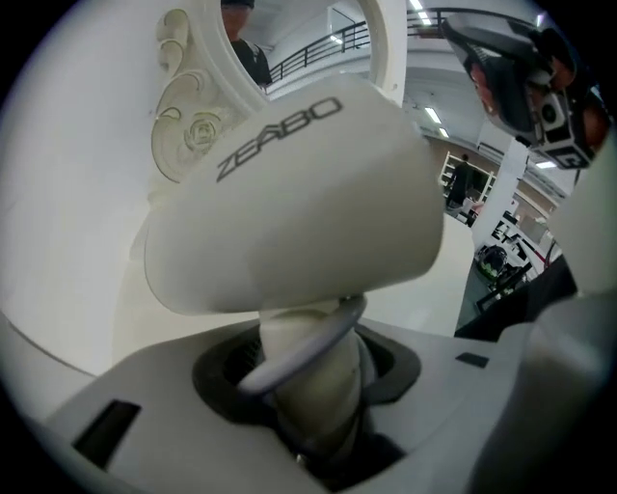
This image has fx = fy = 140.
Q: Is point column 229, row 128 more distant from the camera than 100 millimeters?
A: Yes.
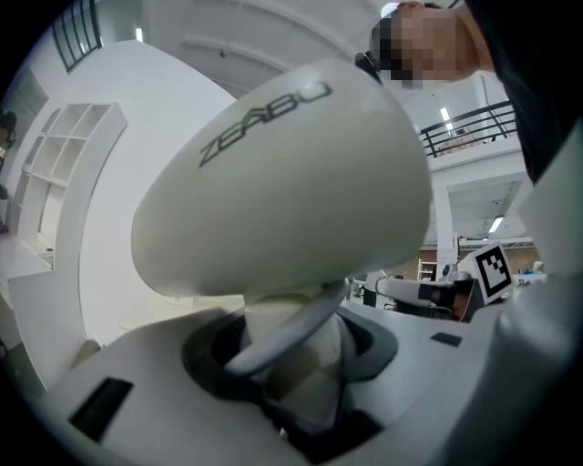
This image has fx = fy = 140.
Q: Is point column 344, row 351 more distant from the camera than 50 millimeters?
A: Yes.
